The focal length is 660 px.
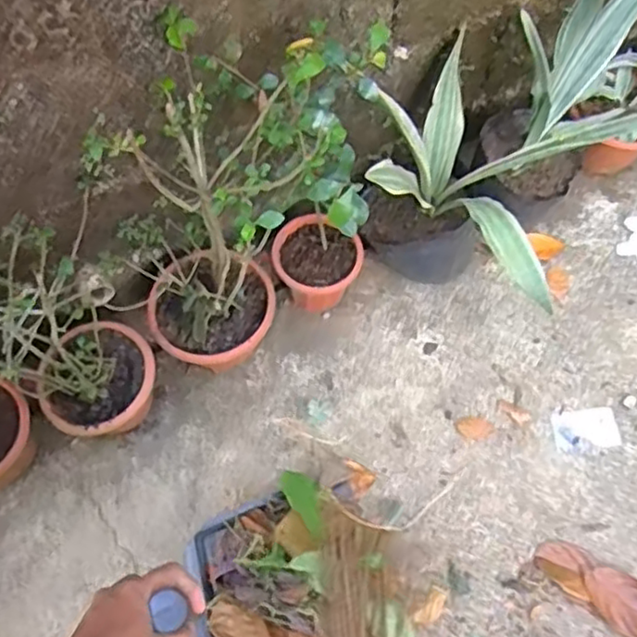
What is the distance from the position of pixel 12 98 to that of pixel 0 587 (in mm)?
729

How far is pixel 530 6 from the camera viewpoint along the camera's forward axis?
1.097m

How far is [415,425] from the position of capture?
1.119 meters

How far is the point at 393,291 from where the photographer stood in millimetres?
1219

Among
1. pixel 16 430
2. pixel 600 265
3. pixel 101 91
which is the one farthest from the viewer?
pixel 600 265

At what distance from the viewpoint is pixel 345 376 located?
1157mm

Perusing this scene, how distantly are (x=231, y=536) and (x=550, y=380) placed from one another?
59.5 centimetres

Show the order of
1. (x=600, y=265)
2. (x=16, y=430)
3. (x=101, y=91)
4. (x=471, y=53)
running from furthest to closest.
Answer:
(x=600, y=265) > (x=471, y=53) > (x=16, y=430) > (x=101, y=91)

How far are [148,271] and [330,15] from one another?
20.37 inches

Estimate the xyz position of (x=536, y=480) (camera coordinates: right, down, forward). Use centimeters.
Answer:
(35.3, 26.3, 107.7)

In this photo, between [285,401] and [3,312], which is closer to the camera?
[3,312]

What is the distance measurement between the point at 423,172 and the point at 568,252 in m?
0.363

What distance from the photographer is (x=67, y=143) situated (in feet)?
2.769

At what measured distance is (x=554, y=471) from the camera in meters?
1.083

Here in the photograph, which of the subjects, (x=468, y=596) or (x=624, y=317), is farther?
(x=624, y=317)

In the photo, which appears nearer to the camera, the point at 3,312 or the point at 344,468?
the point at 3,312

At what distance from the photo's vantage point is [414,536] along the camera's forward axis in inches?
40.87

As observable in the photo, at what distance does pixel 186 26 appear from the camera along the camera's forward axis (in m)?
0.742

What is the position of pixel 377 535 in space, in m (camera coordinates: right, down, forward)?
(0.088, 0.327, 1.000)

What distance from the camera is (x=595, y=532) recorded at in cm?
104.5

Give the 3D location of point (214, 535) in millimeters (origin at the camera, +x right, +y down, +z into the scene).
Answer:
(-159, 331, 1013)

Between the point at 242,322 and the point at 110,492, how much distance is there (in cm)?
35.2

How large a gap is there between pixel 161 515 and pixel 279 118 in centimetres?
66.0
